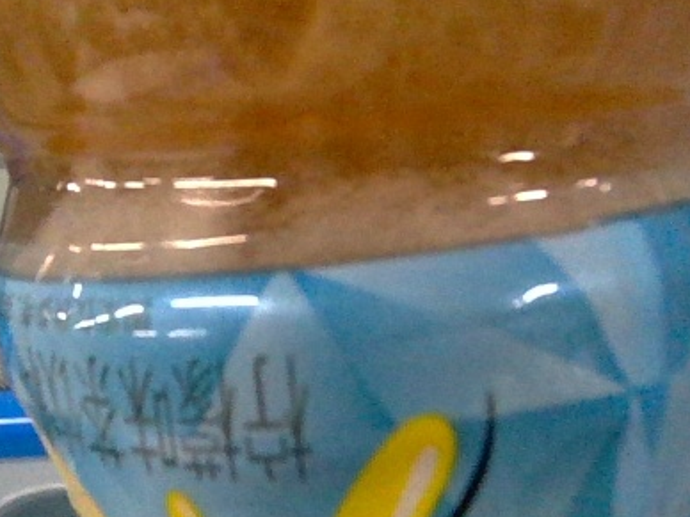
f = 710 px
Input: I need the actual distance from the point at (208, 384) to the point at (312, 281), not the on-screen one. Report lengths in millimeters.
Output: Roughly 12 mm.
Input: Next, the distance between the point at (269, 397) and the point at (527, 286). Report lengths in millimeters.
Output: Roughly 22 mm.
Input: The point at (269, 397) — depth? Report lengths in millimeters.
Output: Maybe 55 mm.
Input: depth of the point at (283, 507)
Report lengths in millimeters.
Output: 56 mm, roughly.
